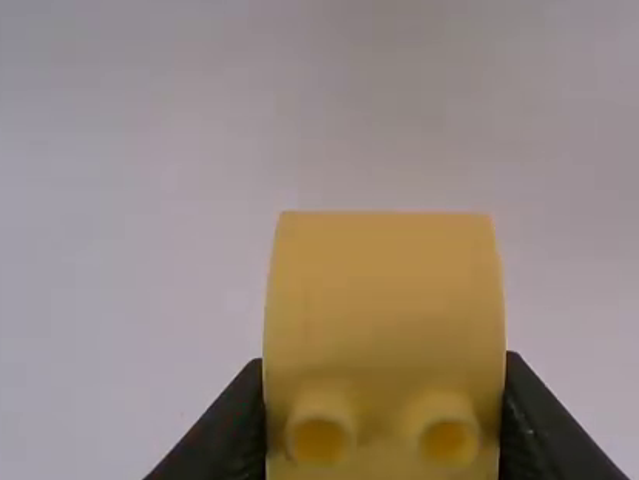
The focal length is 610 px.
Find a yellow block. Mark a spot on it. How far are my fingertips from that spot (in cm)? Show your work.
Where the fingertips would meet: at (388, 389), depth ≈ 9.5 cm
Yellow block: at (383, 354), depth ≈ 7.7 cm
Forward = object depth − fingertip depth = 7.7 − 9.5 = -1.8 cm
Right of the fingertips ≈ -0.1 cm
Down from the fingertips ≈ -1.1 cm
Total distance = √(forward² + right² + down²) = √((-1.8)² + (-0.1)² + (-1.1)²) = 2.1 cm
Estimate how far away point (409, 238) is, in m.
0.088
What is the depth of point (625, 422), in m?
0.188
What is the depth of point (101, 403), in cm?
18.1
